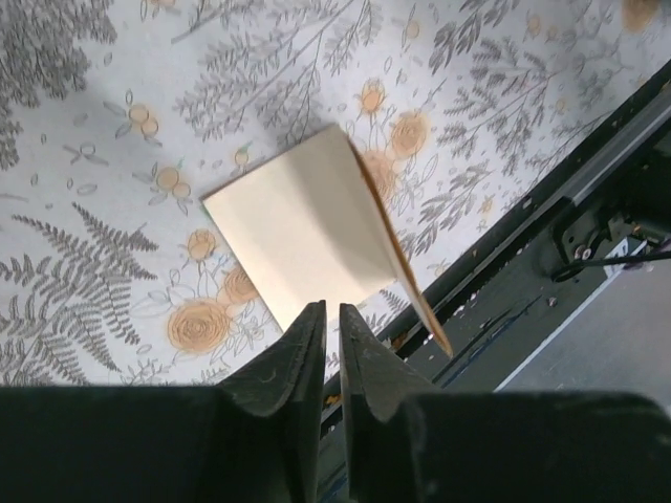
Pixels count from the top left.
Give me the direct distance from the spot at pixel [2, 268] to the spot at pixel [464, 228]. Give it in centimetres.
About 30.5 cm

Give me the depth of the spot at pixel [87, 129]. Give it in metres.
About 0.228 m

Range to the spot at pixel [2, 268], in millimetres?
About 235 mm

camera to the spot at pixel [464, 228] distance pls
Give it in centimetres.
About 35.8 cm

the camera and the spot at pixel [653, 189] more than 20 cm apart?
Yes

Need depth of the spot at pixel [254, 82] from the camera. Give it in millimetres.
About 252 mm

